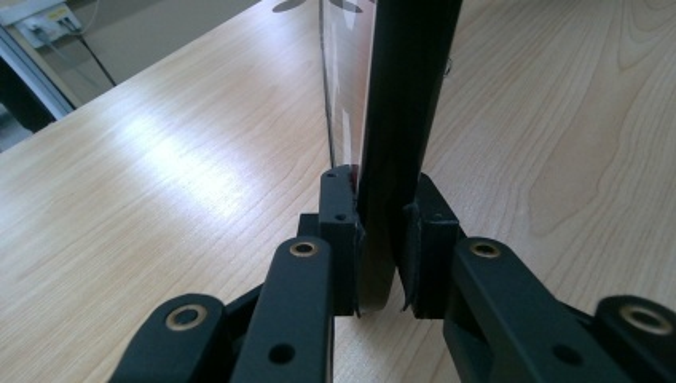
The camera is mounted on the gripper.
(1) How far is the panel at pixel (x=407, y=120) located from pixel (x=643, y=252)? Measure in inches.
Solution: About 4.2 in.
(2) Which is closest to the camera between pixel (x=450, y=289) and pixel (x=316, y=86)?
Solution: Pixel (x=450, y=289).
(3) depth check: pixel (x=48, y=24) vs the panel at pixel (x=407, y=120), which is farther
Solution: Pixel (x=48, y=24).
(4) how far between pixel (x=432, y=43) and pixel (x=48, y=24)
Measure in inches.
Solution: About 62.5 in.
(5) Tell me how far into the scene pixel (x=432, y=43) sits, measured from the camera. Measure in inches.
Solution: About 2.4 in.
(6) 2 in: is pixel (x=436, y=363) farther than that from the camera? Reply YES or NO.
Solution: YES.
